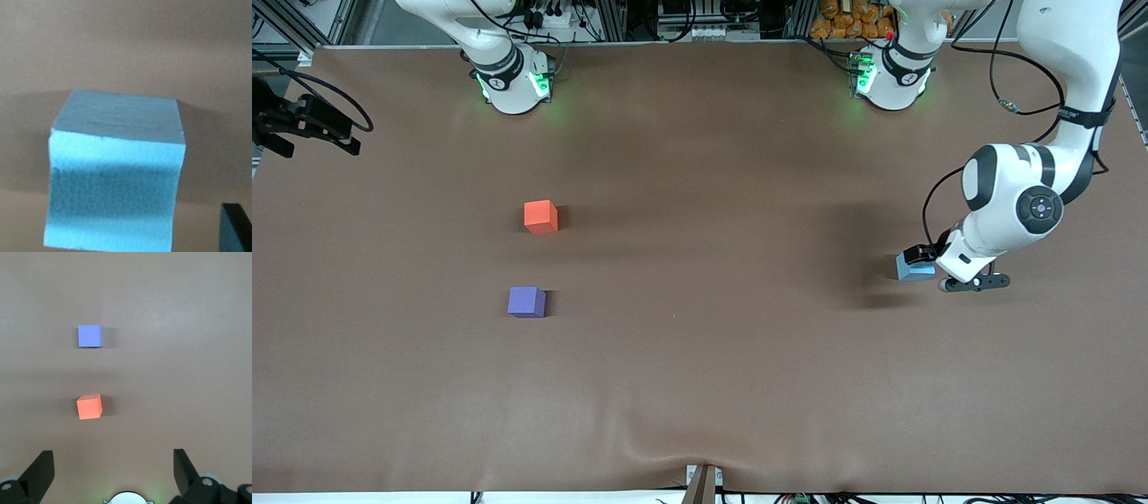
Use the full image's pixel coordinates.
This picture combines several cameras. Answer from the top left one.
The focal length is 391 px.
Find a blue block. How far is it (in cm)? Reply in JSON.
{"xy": [116, 180], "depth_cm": 16.1}
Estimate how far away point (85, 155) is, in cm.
15.9
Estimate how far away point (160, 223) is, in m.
0.165
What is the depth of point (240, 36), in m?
0.211
